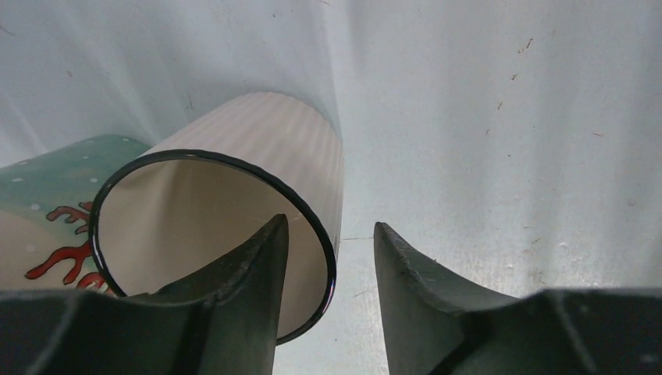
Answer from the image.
[request] If the cream ribbed cup located at (265, 129) and the reindeer-print mug located at (47, 195) traded places, would the cream ribbed cup located at (265, 129) then be on the left or right of the reindeer-print mug located at (47, 195) in the photo?
[reply] left
[request] To centre the reindeer-print mug located at (47, 195) in the frame, would a left or right pan of the camera help?
[reply] left
